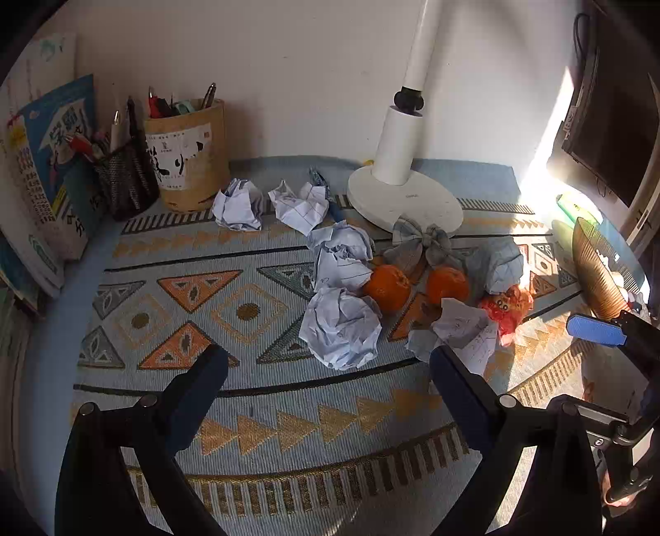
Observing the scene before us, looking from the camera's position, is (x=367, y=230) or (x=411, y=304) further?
(x=367, y=230)

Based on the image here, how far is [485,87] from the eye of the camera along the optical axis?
0.877 feet

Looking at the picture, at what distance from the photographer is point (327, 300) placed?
0.158 meters

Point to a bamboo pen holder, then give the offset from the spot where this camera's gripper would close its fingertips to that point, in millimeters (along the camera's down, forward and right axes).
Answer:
[190, 157], offset (-156, 82, -140)

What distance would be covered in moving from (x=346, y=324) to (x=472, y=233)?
0.812 feet

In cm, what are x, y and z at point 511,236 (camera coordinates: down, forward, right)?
(-5.9, 30.8, 28.1)

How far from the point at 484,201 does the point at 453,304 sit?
1.052 ft

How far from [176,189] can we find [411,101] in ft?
0.936

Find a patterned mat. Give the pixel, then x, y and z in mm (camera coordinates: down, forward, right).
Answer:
(173, 256), at (-19, 220, -153)

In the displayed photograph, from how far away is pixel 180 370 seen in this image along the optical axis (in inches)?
6.03

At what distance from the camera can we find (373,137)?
1.095 feet

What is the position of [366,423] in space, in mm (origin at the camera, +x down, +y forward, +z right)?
(98, 146, 27)

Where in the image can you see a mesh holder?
(124,182)

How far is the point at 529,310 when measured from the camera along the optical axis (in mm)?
219

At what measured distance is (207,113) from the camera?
19.4cm

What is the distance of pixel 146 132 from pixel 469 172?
0.494 metres

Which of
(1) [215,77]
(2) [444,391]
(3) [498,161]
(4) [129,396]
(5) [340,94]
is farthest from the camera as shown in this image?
(3) [498,161]

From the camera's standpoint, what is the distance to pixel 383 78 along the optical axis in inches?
10.25

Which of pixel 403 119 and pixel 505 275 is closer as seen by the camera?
pixel 505 275

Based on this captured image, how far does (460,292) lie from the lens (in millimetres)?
195
